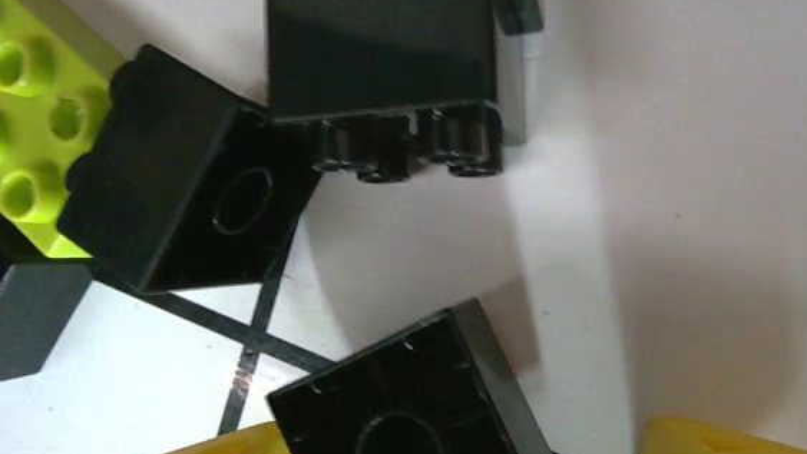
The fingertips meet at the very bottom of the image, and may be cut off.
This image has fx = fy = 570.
Q1. Forward gap along the gripper's axis between gripper tips and the lime green lego @ (59,66)? In centimetres, please.
A1. about 3.4 cm

Q2. teleop check: sideways distance from claw to the lime green lego @ (59,66)? In centimetres, please.
A2. left by 7.3 cm

Q3. wrist view, how much up or down to line the jaws with the lime green lego @ (59,66)? In centimetres, please.
A3. up by 5.6 cm

